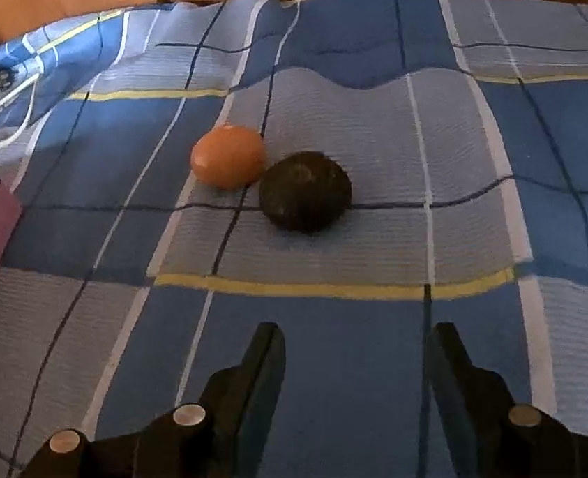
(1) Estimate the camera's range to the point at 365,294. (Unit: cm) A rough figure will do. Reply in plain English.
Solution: Looks like 17 centimeters.
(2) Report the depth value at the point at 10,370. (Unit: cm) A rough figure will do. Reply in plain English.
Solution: Roughly 18 centimeters.
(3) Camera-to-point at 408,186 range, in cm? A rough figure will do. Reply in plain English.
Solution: Roughly 20 centimeters from the viewpoint.
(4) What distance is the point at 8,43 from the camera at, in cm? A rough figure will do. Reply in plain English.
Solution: I'd say 44 centimeters.
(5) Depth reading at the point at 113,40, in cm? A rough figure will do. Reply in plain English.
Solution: It's 40 centimeters away.
